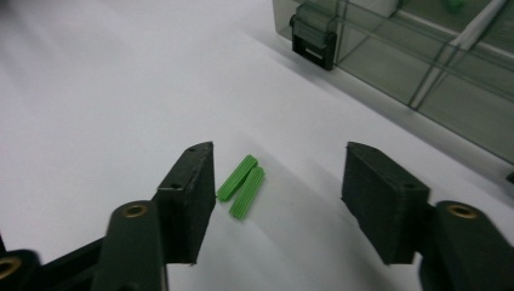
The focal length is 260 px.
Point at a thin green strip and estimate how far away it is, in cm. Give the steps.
Pixel: (249, 164)
Opposite edges: (220, 199), (254, 157)
Span in the image = √((254 - 220)² + (199 - 157)²) = 54 px
Physical span ≈ 2.5 cm
Distance = focal length × physical span / span in the image = 260 × 2.5 / 54 = 12.0 cm
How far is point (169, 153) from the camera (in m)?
0.14
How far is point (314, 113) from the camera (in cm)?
13.9
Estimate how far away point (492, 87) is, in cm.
9.3
